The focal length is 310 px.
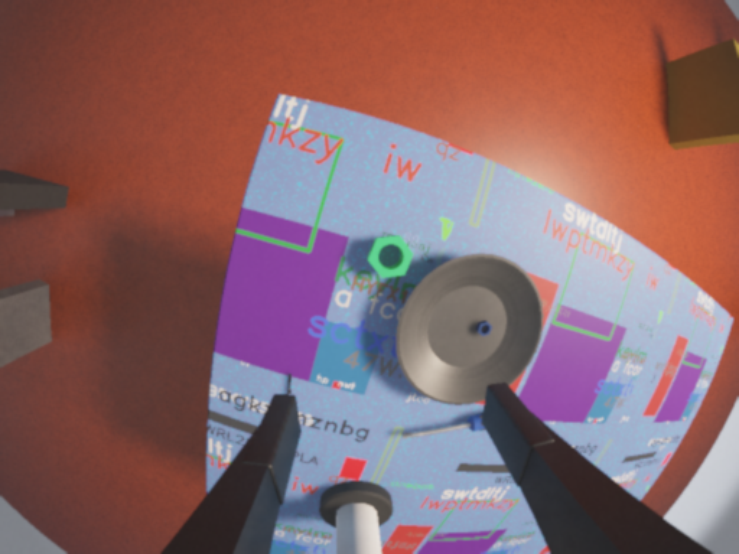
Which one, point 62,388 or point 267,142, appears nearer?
point 267,142

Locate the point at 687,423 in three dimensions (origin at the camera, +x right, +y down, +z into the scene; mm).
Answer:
(710, 327, 372)

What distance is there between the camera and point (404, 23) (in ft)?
2.74

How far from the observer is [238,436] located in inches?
11.40

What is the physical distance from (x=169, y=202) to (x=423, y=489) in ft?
3.55

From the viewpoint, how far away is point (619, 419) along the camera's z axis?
0.33 m

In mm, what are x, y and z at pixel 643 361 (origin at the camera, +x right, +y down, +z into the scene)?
(396, 122, 315)

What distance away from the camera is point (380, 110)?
2.934 feet

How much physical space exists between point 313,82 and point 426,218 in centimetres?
86.5

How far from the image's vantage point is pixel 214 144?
2.872 feet

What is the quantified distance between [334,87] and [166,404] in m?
1.36

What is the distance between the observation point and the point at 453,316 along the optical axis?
0.28m

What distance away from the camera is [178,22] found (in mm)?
761

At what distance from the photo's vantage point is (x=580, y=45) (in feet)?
2.84

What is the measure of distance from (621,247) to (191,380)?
1.29 meters

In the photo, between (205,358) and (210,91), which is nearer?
(210,91)

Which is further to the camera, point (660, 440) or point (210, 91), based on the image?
point (210, 91)
